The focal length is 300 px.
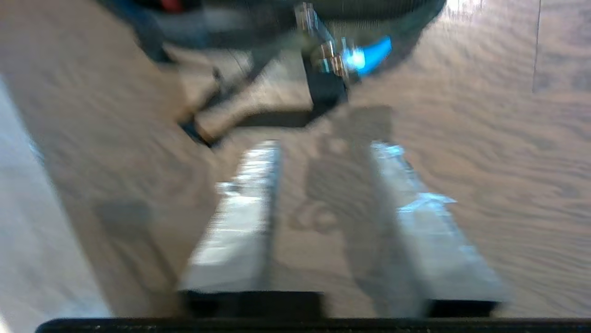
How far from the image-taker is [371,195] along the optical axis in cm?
35.4

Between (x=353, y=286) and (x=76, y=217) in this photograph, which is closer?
(x=353, y=286)

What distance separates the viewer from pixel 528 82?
0.859 feet

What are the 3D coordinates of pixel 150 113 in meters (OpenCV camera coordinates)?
(-0.207, -0.078, 0.418)

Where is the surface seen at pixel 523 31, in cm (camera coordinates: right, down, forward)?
(19.1, -11.6, 25.1)

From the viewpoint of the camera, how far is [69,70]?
0.440 meters

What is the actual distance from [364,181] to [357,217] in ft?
0.162

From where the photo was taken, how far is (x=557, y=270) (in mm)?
313

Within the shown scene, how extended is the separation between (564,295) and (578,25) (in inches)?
10.61

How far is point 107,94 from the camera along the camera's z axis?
43.2 cm

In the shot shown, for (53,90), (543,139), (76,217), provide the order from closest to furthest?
(543,139), (53,90), (76,217)

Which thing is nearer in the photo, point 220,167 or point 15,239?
point 220,167

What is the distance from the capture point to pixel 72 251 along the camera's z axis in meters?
0.624

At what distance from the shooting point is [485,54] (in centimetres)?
26.5

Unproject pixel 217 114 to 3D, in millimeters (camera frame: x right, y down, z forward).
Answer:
(-103, -70, 382)

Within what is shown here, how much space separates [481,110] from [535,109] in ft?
0.140

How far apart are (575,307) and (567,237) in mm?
88

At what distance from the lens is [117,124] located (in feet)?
1.470

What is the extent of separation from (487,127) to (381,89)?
0.108 m

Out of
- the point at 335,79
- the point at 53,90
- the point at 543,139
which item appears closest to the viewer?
the point at 335,79

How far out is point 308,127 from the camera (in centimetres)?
34.7

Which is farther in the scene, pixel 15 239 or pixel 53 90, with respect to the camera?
pixel 15 239

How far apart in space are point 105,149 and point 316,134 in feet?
1.164
